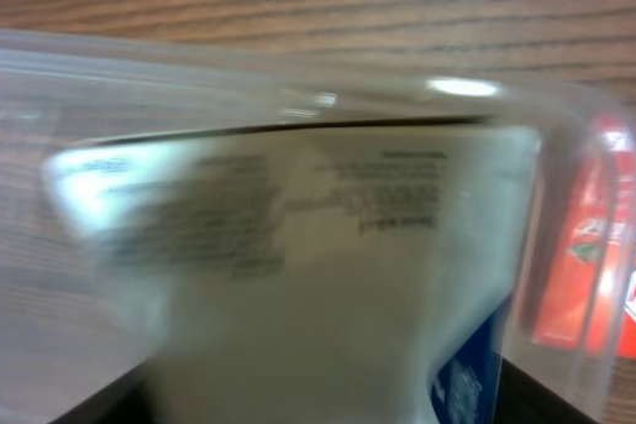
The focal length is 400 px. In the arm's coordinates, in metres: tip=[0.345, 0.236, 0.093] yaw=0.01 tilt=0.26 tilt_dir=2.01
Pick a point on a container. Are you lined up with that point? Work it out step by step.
Container: at (35, 93)
Going straight down, the gripper lands at: (345, 254)
Offset right in the picture ≈ -0.156 m
Offset up in the picture ≈ 0.076 m
Picture right, in the arm's axes = (cos(yaw), sin(yaw)) = (cos(0.01), sin(0.01)) = (1.000, 0.010)
Picture up, in the arm's axes = (-sin(yaw), cos(yaw)) = (-0.010, 1.000)
Move = offset right * picture right + offset up * picture up = -0.156 * (1.000, 0.010) + 0.076 * (-0.010, 1.000) = (-0.157, 0.074) m
Target = tip + move = (0.345, 0.236) + (-0.157, 0.074) = (0.188, 0.310) m
Distance to move = sqrt((-0.157)^2 + 0.074^2) = 0.174 m
Lined up (within 0.02 m)? 0.174 >= 0.02, so no
